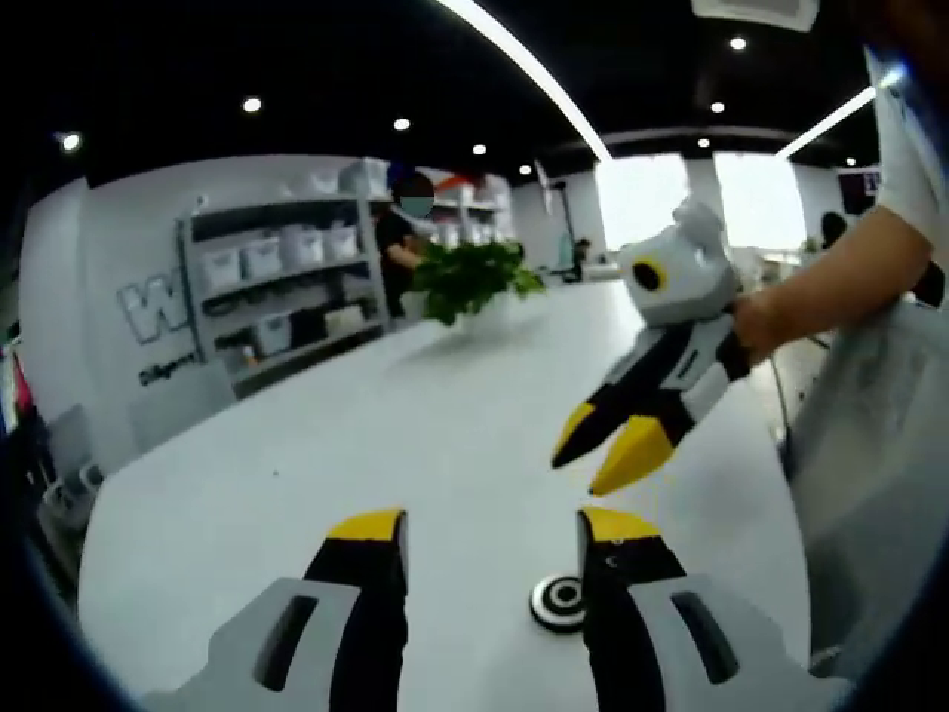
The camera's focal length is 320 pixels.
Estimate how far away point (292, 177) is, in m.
2.100
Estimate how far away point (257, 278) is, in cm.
155.7
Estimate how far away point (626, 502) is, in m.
0.235
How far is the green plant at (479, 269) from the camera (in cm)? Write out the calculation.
True size ≈ 28.1 cm
Opposite edges: (421, 292), (521, 254)
Apparent size = √((521 - 421)² + (292 - 254)²) = 107 px
Depth = focal length × true size / apparent size = 320 × 28.1 / 107 = 84.0 cm
